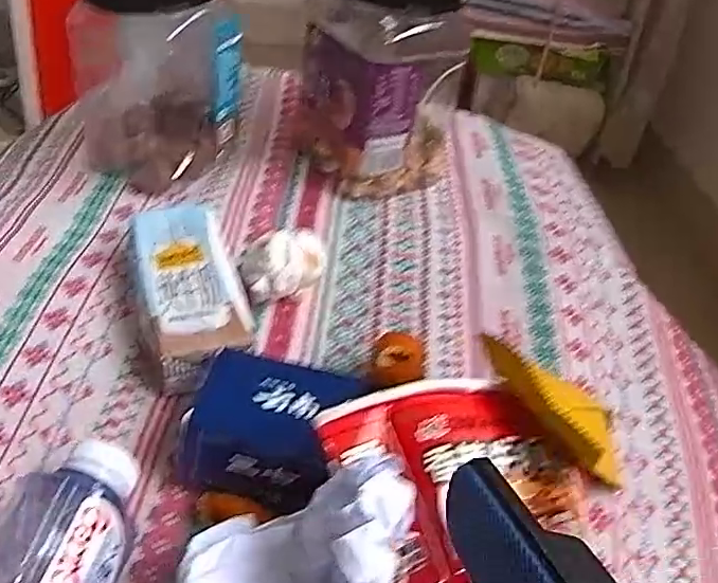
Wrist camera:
Q: Measured from the camera, is the spot at (x=15, y=229) farther than the spot at (x=588, y=127)? Return a boolean.
A: False
Q: between the spot at (x=409, y=5) and the spot at (x=694, y=129) which is further from camera
A: The spot at (x=694, y=129).
Q: Report the depth value at the spot at (x=236, y=576). Report lengths in millimetres.
A: Around 203 millimetres.
Q: The spot at (x=392, y=82) is how far from the camera (millimetres)?
A: Around 413 millimetres.
Q: Could you estimate how far the spot at (x=36, y=311) is from the camera (millimetres)?
A: Around 347 millimetres.
Q: Now find how far the spot at (x=694, y=129) is from the spot at (x=409, y=5). Report lengths in millimetres.
A: Around 839 millimetres.
Q: What's the as-the-crow-flies distance from the spot at (x=392, y=82) to the spot at (x=15, y=229) (millimetres)?
A: Around 276 millimetres.
